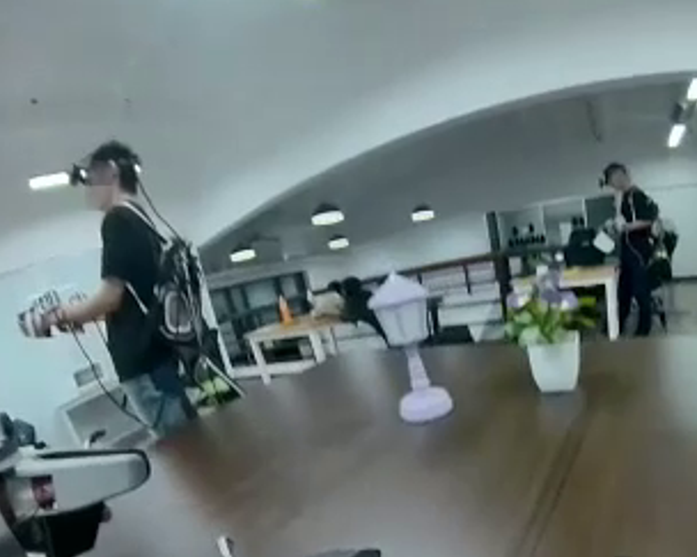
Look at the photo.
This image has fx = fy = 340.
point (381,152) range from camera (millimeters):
3472
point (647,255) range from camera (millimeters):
2283
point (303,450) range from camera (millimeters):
450
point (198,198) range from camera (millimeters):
5097
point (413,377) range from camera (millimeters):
459
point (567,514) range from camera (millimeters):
171
